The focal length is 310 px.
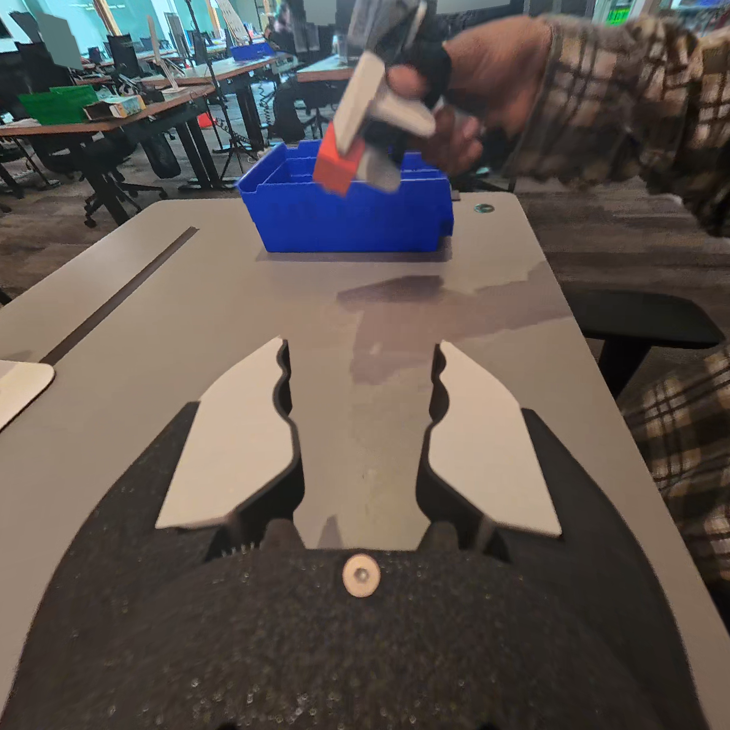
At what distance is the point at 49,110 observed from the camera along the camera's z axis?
1.619m

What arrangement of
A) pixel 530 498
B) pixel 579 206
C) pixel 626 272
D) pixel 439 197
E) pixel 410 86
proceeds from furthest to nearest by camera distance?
1. pixel 579 206
2. pixel 626 272
3. pixel 439 197
4. pixel 410 86
5. pixel 530 498

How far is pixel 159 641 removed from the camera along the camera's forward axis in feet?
0.138

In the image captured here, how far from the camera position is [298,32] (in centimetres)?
273.6

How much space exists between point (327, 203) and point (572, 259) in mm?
1816

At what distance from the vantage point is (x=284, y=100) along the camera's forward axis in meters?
3.382

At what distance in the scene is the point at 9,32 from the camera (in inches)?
154.44

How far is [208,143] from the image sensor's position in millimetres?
3914

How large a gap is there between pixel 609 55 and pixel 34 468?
0.568 meters

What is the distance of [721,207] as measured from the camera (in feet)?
0.959

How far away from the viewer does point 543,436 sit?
3.19 inches

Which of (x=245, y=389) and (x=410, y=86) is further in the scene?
(x=410, y=86)

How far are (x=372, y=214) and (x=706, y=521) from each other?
17.47 inches

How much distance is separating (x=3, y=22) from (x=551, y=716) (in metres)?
7.246

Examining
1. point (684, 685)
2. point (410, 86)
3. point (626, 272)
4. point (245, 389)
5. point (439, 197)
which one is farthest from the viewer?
point (626, 272)

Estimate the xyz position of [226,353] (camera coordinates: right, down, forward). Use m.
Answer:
(-0.154, -0.013, 0.342)

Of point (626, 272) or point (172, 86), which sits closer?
point (626, 272)

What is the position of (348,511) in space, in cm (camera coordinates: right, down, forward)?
(-1.2, 10.6, 22.2)

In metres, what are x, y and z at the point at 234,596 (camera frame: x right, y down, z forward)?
(-0.020, 0.035, 0.047)

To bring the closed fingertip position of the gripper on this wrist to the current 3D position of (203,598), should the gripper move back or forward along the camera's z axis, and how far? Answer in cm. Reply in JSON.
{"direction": "back", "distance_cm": 9.7}

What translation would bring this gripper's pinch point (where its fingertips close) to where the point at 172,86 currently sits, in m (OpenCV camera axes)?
(-1.399, -2.019, 2.087)

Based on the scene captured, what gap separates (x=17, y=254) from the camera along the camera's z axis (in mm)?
2256

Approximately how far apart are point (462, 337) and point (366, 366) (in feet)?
0.366

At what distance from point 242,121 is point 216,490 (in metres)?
5.455

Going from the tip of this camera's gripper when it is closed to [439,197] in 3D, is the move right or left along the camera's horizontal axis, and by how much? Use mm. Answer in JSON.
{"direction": "right", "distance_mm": 95}

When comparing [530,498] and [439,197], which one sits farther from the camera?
[439,197]

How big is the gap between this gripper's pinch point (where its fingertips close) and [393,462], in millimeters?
135
